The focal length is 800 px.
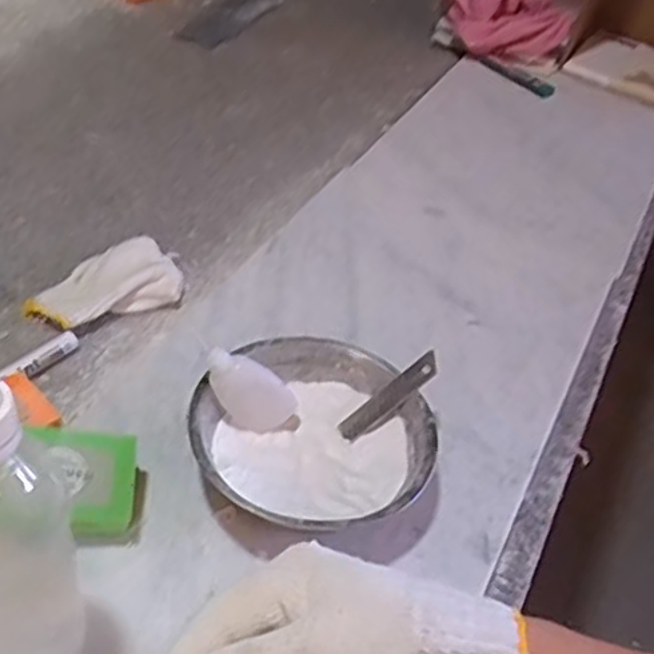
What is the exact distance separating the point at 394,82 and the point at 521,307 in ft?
1.626

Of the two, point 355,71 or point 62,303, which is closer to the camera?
point 62,303

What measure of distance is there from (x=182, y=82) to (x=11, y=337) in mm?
466

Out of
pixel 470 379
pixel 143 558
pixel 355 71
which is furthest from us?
pixel 355 71

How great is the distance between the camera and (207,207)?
78.2 centimetres

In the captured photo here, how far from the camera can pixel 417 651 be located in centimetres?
30.4

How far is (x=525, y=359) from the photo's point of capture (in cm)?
67.9

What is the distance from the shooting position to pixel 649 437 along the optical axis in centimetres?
174.9

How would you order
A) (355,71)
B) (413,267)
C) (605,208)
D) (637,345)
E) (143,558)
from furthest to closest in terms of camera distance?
(637,345) > (355,71) > (605,208) > (413,267) > (143,558)

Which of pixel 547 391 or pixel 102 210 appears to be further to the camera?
pixel 102 210

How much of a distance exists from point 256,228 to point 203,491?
0.308 metres

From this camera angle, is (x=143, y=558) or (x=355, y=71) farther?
(x=355, y=71)

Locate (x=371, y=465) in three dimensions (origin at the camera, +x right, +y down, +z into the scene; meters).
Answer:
(0.030, 0.094, 0.541)

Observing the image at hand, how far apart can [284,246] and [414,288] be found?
0.412 feet

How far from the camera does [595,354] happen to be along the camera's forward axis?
28.28 inches

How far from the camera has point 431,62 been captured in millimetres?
1159

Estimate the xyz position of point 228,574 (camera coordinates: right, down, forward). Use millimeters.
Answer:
(-61, 153, 490)

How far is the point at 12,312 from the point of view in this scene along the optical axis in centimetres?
64.5

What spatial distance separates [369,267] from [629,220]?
1.085 ft

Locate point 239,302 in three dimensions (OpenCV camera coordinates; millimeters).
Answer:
(-74, -20, 684)

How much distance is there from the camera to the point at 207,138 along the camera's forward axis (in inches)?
34.92

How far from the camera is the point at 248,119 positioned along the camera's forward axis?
0.933 metres

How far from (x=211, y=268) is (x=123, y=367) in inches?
5.87
